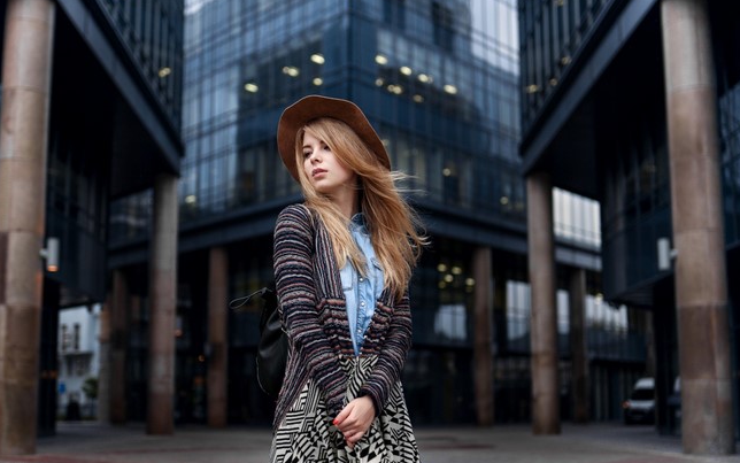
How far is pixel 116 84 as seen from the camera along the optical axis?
2572 centimetres

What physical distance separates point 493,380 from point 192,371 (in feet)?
47.2

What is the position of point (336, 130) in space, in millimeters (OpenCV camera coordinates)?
(-112, -333, 3351)

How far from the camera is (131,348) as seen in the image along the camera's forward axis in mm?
49558

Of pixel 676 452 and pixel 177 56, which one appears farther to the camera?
pixel 177 56

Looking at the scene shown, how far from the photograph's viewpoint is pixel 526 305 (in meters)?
50.7

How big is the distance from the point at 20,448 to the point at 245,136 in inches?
1004

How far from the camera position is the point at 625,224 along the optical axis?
29.3m

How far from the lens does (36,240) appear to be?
766 inches

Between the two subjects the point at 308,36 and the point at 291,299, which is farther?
the point at 308,36

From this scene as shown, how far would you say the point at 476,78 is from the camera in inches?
1774

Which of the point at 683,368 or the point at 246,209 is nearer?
the point at 683,368

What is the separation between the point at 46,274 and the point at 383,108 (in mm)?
18159

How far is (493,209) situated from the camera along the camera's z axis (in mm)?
45342

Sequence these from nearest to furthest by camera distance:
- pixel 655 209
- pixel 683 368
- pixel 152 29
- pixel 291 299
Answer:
pixel 291 299, pixel 683 368, pixel 655 209, pixel 152 29

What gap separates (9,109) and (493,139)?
1154 inches

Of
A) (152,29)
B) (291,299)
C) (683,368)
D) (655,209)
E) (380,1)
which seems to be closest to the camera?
(291,299)

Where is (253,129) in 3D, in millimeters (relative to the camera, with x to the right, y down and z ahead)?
(-4868, -4268, 42458)

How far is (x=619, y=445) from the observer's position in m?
25.0

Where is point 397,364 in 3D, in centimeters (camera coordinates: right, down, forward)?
(8, 40, 304)

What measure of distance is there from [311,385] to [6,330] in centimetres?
1706

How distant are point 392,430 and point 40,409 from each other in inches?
1133

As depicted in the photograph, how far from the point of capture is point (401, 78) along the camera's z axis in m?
41.0
